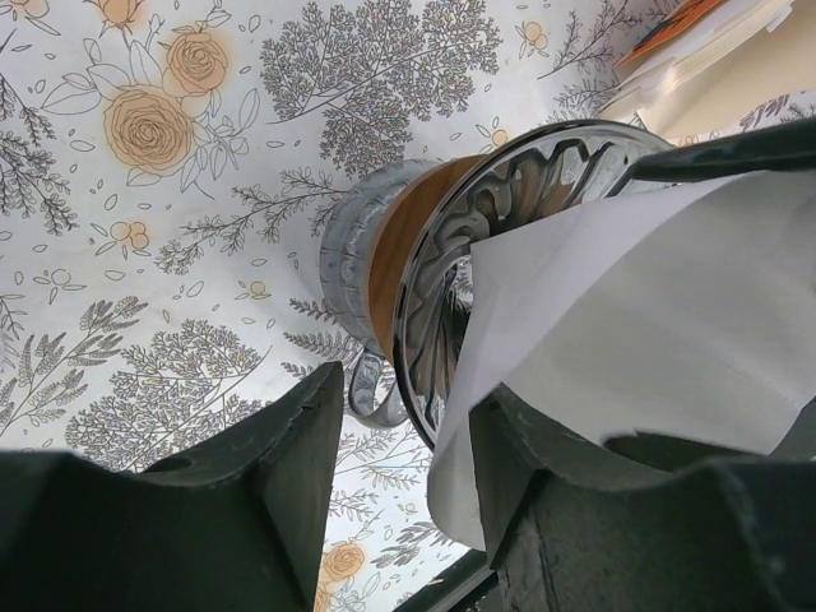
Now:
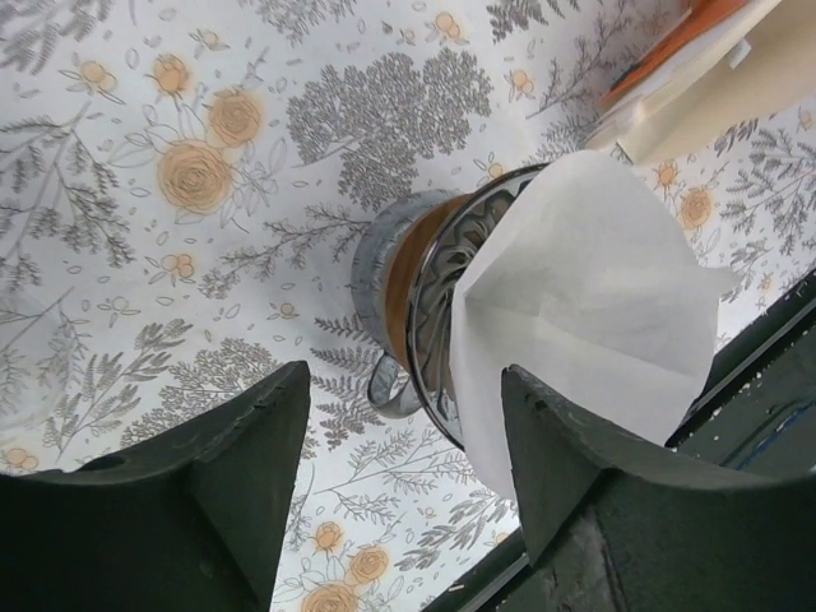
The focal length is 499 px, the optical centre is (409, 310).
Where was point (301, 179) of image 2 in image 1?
[276, 138]
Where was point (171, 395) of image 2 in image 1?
[124, 382]
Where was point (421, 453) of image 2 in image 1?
[403, 447]
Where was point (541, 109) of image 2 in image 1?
[554, 68]
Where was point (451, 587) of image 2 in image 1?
[431, 581]
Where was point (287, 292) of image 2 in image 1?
[258, 269]
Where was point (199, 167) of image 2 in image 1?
[154, 119]
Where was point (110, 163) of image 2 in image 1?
[44, 109]
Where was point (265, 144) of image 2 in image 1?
[234, 95]
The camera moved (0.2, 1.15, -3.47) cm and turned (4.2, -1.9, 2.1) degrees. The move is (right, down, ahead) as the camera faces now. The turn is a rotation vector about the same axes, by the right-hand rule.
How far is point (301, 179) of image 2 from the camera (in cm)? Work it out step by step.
Same point in image 1: (276, 138)
Lens distortion: small
With the camera's turn undone = (276, 138) rotated by (-4.2, 1.9, -2.1) degrees = (291, 184)
Parallax in x = 291 - 301 = -10 px
Pixels from centre = 291 - 409 = -118 px
Depth = (focal length × move right - pixels from centre × move ahead) / parallax = (499 × 0.2 - (-118) × (-3.47)) / (-10) = (99.8 - 409.46) / (-10) = -309.66 / (-10) = 31.0 cm
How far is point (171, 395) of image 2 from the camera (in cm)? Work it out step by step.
Same point in image 1: (124, 382)
Lens distortion: small
With the camera's turn undone = (124, 382) rotated by (-4.2, 1.9, -2.1) degrees = (145, 428)
Parallax in y = 428 - 395 = 33 px
Pixels from centre = 428 - 310 = 118 px
Depth = (focal length × move down - pixels from centre × move ahead) / parallax = (499 × 1.15 - 118 × (-3.47)) / 33 = (573.85 - (-409.46)) / 33 = 983.31 / 33 = 29.8 cm
